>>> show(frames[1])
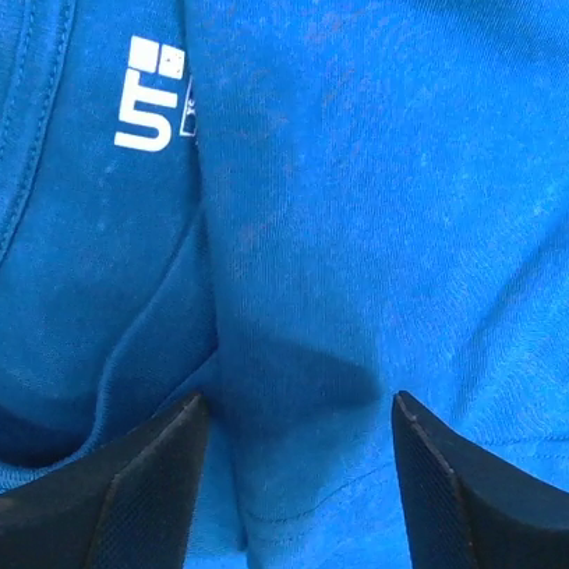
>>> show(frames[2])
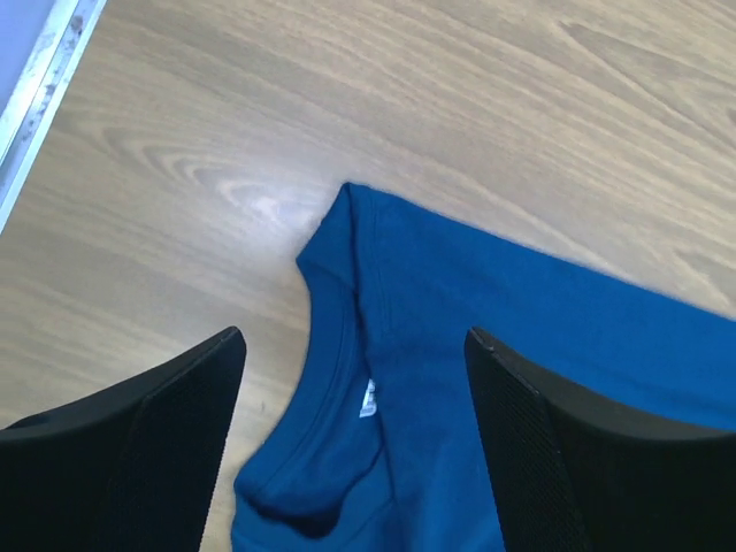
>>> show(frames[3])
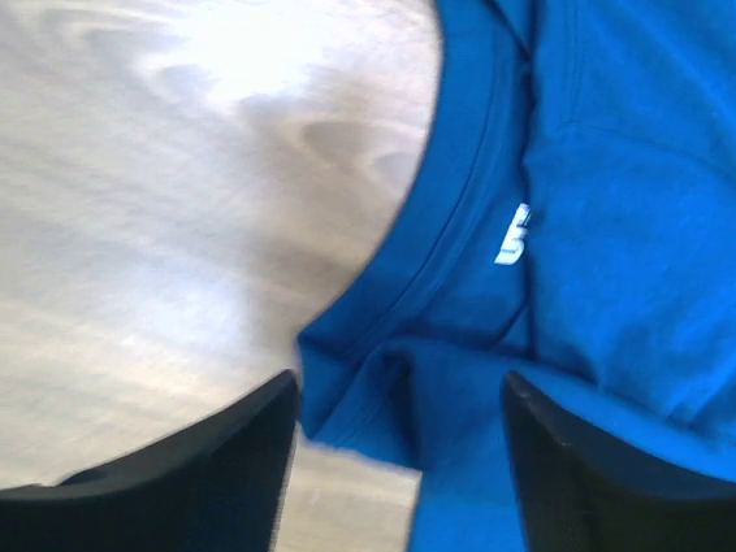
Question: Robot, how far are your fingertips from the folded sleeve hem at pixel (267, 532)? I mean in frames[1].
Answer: 37 millimetres

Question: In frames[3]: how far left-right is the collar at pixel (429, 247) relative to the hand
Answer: Right: 10 millimetres

